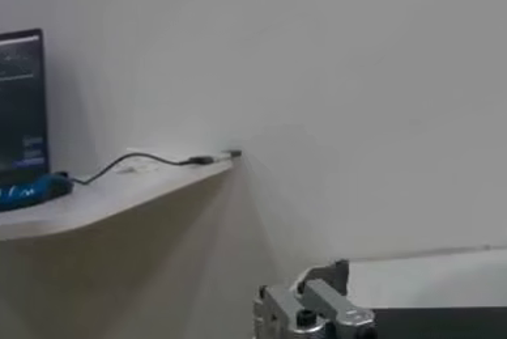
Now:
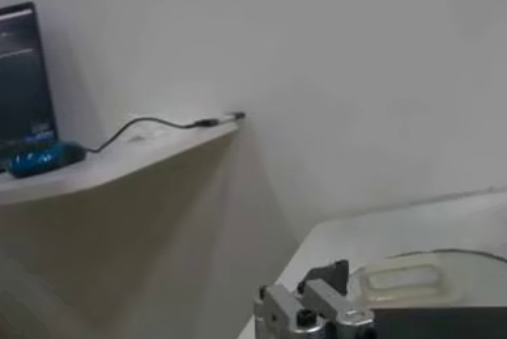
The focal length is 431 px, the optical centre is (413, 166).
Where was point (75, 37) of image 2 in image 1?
[79, 66]
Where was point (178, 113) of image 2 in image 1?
[173, 147]
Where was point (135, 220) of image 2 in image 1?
[119, 253]
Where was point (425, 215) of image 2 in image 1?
[417, 269]
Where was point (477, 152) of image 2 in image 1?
[474, 207]
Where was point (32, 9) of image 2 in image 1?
[38, 36]
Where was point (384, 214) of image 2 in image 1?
[376, 264]
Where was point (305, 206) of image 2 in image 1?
[295, 250]
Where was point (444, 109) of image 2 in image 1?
[444, 162]
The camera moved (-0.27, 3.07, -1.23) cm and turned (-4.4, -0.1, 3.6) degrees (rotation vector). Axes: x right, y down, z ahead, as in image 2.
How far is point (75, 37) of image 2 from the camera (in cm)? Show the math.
Same point in image 1: (79, 66)
Lens distortion: too large to triangulate
Depth by eye ≈ 73.2 cm
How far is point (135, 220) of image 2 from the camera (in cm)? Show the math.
Same point in image 1: (119, 253)
Lens distortion: small
With the camera's turn undone = (119, 253) rotated by (4.4, 0.1, -3.6) degrees = (129, 237)
Shift in y = 237 − 220 = 17 px
Pixels from centre = 237 − 166 = 71 px
Depth = (focal length × move down − pixels from centre × move ahead) ÷ shift = (431 × 3.07 − 71 × (-1.23)) ÷ 17 = (1323.17 − (-87.33)) ÷ 17 = 1410.5 ÷ 17 = 83.0 cm
